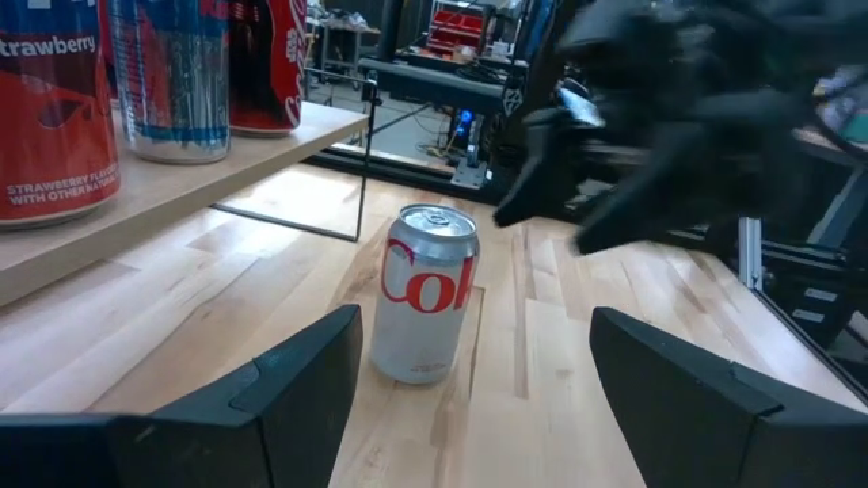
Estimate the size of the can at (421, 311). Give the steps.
Physical size ≈ 13.1 cm
Opposite edges: (409, 383), (439, 205)
Size in pixels = sqrt((439 - 409)^2 + (383 - 205)^2) = 181 px
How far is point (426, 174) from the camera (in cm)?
77.7
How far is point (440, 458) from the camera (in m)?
0.275
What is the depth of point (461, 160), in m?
0.854
